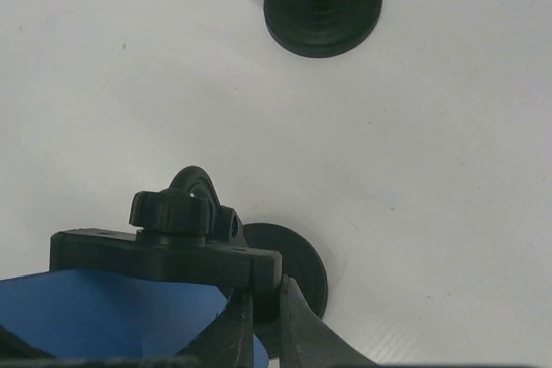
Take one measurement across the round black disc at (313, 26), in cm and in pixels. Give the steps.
True size ≈ 10.0 cm
Edge pixels: (267, 26), (374, 26)
Size in pixels = 374 - 267 = 107 px
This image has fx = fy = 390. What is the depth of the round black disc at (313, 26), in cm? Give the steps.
Distance from the camera = focal length × true size / size in pixels = 390 × 10.0 / 107 = 36.4 cm
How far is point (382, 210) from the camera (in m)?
0.333
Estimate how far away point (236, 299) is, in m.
0.120
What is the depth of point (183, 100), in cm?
38.2
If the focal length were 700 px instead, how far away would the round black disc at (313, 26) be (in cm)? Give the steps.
Distance from the camera = focal length × true size / size in pixels = 700 × 10.0 / 107 = 65.4 cm
